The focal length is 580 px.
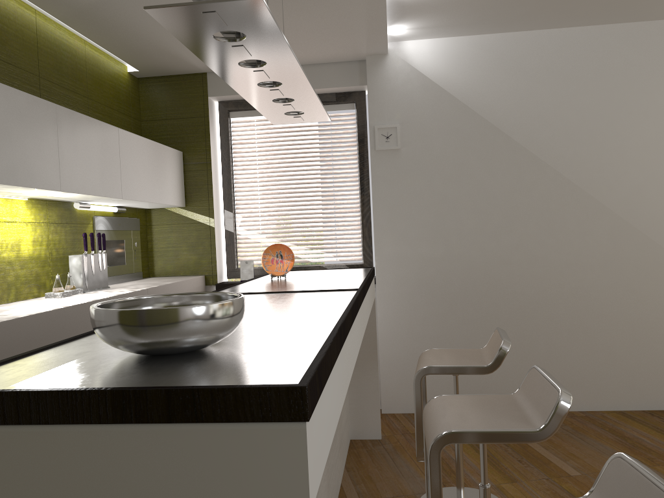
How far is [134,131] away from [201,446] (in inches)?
157

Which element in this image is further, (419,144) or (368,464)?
(419,144)

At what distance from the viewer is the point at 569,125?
13.5 feet

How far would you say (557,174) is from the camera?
163 inches

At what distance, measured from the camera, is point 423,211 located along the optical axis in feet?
13.9

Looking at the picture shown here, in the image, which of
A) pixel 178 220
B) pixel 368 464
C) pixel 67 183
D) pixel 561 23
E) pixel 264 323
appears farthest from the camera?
pixel 178 220

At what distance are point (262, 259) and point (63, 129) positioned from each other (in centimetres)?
120

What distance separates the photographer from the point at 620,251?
4.10 meters

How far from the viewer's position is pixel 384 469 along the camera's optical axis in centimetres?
329

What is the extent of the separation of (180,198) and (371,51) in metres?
1.81

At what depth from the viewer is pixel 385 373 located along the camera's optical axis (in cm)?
430

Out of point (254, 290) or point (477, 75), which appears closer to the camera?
point (254, 290)

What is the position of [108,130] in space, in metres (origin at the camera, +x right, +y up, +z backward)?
(-1.30, 0.69, -3.35)

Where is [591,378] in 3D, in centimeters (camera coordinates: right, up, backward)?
(187, -93, -414)

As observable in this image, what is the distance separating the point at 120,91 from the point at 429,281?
2676mm

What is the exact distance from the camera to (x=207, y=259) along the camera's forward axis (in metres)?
4.54

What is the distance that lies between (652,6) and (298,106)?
8.61 ft

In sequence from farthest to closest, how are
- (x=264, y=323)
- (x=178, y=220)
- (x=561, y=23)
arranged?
(x=178, y=220) → (x=561, y=23) → (x=264, y=323)

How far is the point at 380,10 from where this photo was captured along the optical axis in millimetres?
3397

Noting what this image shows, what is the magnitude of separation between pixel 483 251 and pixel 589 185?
34.6 inches

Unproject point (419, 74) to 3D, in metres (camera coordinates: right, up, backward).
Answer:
(0.64, 1.28, -4.21)

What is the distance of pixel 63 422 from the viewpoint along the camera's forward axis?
892mm
